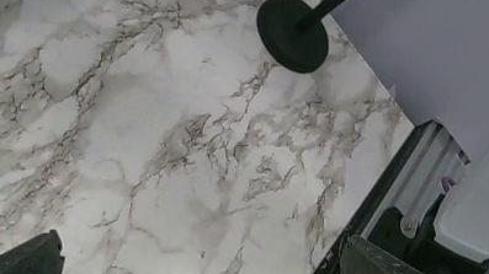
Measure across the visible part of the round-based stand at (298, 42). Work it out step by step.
Actual size ≈ 10.7 cm
Endpoints: (267, 0), (317, 67)
Size in pixels = √((317 − 267)² + (67 − 0)²) = 84 px
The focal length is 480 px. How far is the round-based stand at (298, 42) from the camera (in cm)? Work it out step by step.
Depth = focal length × actual size ÷ size in pixels = 480 × 10.7 ÷ 84 = 61.1 cm
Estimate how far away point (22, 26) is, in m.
0.442
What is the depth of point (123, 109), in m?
0.471
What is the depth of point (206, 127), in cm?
51.9
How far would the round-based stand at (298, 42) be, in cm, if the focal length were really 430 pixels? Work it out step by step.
Depth = focal length × actual size ÷ size in pixels = 430 × 10.7 ÷ 84 = 54.8 cm
